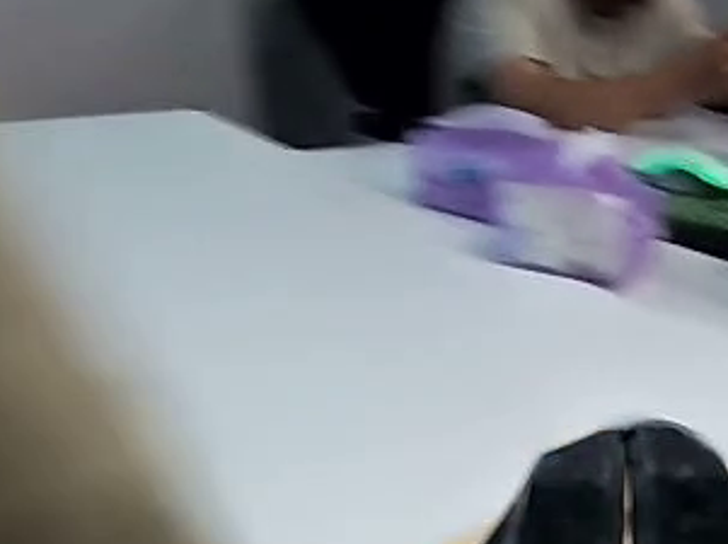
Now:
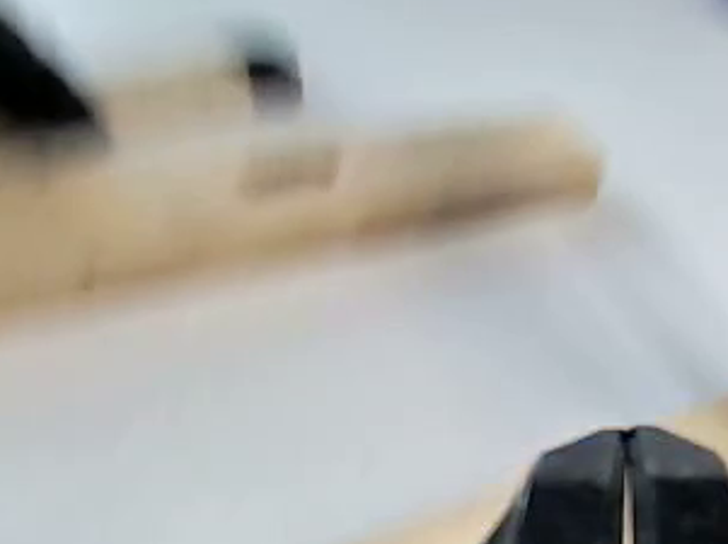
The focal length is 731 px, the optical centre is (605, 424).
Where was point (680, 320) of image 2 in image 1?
[366, 541]
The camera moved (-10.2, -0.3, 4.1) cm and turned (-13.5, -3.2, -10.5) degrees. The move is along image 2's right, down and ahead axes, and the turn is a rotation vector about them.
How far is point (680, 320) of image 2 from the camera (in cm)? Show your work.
Match in image 1: (366, 541)
Lens distortion: small
Corrected for the turn = (366, 541) rotated by (13.5, 3.2, 10.5) degrees = (410, 327)
Disparity in x = 410 - 680 = -270 px
Pixels from centre = 410 - 605 = -195 px
Depth = (focal length * move right - pixels from centre * move ahead) / disparity = (731 * (-10.2) - (-195) * 4.1) / (-270) = (-7456.2 - (-799.5)) / (-270) = -6656.7 / (-270) = 24.7 cm
